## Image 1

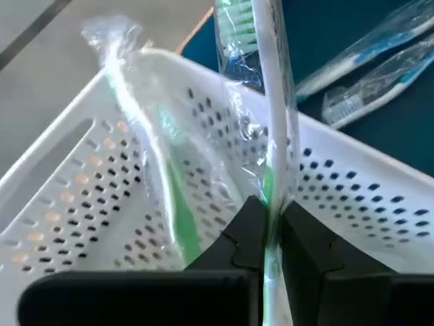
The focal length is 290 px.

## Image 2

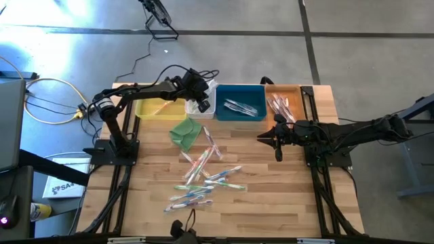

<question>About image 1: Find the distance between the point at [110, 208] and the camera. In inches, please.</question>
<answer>7.1</answer>
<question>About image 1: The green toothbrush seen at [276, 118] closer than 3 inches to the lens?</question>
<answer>nope</answer>
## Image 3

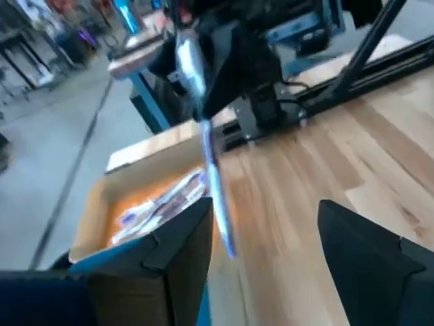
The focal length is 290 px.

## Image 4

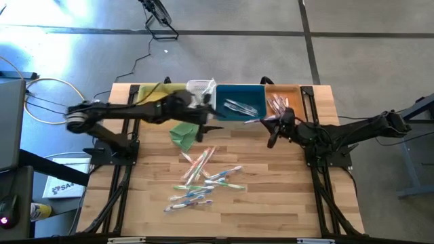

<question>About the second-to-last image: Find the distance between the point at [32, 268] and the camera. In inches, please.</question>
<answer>79.0</answer>
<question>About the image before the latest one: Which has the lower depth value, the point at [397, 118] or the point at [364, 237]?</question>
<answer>point at [364, 237]</answer>
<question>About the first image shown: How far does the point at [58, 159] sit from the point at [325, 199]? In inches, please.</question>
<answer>5.3</answer>
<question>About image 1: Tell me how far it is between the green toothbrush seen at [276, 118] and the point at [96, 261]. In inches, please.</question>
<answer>5.5</answer>
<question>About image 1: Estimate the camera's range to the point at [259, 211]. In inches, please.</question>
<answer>3.6</answer>
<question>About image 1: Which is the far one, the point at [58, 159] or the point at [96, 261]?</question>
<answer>point at [96, 261]</answer>
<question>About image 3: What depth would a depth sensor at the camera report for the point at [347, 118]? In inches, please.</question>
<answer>20.4</answer>
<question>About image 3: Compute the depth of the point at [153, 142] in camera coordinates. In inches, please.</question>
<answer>28.9</answer>
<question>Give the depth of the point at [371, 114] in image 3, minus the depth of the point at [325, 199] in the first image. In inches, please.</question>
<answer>13.5</answer>
